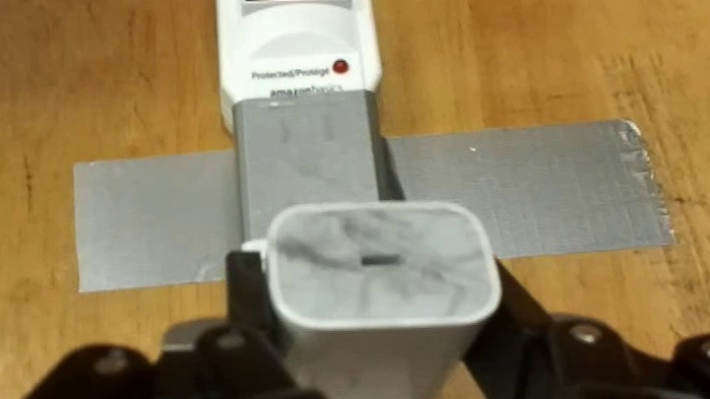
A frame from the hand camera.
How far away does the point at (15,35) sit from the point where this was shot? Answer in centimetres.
26.7 centimetres
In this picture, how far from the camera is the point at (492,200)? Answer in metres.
0.250 metres
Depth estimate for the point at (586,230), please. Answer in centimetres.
24.7 centimetres
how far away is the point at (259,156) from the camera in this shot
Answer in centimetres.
22.0 centimetres
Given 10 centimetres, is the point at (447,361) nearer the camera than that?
no
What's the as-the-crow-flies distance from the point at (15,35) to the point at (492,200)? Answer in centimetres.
18.0 centimetres
